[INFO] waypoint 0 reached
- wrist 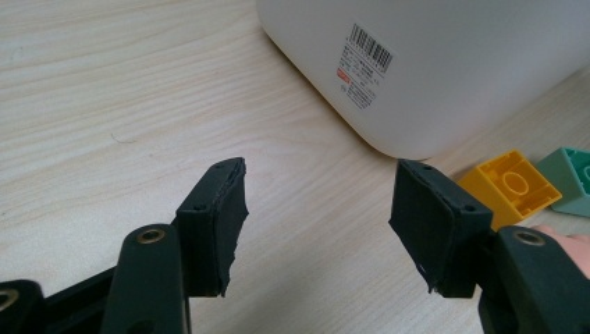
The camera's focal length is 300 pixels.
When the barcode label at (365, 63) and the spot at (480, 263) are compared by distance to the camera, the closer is the spot at (480, 263).
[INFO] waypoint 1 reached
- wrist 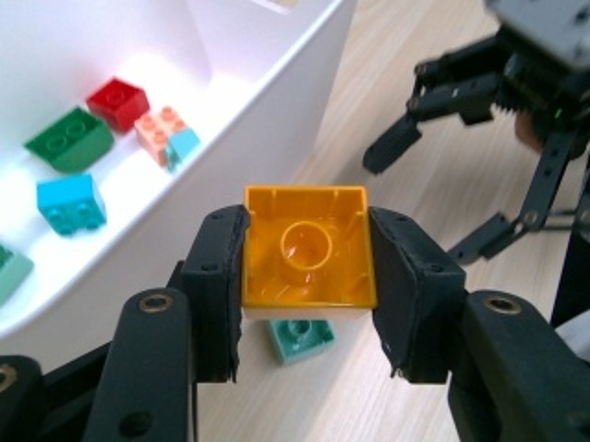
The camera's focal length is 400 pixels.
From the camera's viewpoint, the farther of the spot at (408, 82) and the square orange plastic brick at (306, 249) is the spot at (408, 82).
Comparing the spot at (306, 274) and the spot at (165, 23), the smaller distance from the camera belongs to the spot at (306, 274).
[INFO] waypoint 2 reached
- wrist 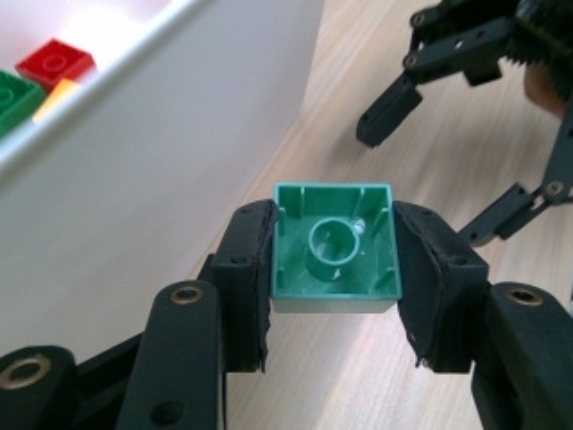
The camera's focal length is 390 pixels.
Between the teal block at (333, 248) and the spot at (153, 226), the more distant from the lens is the spot at (153, 226).
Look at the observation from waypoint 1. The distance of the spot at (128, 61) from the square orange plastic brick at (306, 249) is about 280 millimeters.
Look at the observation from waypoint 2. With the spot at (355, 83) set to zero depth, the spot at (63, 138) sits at -216 millimeters.
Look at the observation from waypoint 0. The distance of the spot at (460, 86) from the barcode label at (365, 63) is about 41 millimeters.
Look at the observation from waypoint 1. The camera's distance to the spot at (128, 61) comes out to 308 millimeters.
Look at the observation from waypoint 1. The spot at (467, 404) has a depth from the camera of 69 millimeters.
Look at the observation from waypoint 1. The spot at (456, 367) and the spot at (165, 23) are 321 millimeters apart.
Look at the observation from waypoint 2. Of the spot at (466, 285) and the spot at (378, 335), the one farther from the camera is the spot at (378, 335).
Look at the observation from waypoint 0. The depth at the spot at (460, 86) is 118 millimeters.
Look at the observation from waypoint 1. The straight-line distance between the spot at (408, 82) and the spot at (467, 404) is 353 millimeters.
